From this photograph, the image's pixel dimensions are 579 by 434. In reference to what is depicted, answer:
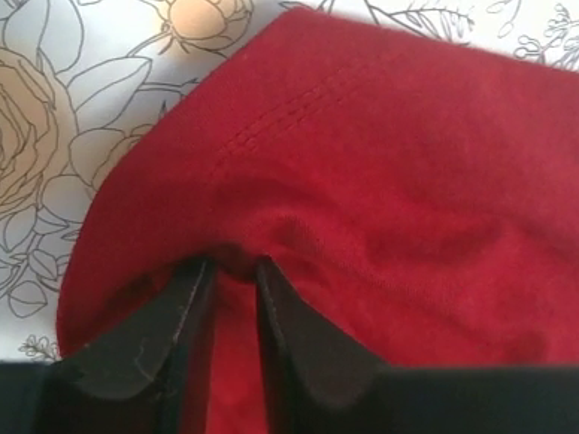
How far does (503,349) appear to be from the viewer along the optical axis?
0.202 m

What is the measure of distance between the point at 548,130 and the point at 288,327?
119 millimetres

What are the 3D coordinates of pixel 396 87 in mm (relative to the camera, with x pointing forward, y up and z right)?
(146, 32, 26)

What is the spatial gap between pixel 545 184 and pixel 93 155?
0.132m

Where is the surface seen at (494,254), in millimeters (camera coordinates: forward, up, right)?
(184, -11, 62)

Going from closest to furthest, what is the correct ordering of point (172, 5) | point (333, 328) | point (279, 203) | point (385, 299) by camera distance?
point (333, 328) < point (172, 5) < point (279, 203) < point (385, 299)

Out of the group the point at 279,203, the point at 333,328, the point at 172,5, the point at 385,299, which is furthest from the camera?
the point at 385,299

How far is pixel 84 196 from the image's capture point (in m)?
0.129

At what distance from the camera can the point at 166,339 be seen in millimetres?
89

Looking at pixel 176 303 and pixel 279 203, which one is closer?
pixel 176 303

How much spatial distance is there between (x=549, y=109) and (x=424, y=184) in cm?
4.7

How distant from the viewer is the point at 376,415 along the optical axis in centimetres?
3.6

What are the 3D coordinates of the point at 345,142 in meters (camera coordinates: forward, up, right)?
(0.147, 0.019, 0.014)

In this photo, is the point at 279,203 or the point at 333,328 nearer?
the point at 333,328

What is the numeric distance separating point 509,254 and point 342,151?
0.073m

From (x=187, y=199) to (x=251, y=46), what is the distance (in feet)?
0.121

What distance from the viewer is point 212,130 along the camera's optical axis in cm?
13.0

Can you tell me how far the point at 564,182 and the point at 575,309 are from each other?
0.052m

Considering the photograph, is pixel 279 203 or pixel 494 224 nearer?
pixel 279 203

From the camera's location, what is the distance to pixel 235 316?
0.153 metres

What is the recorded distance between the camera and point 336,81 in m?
0.139

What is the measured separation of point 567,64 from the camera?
0.178m

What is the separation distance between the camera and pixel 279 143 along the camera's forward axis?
13.8 centimetres
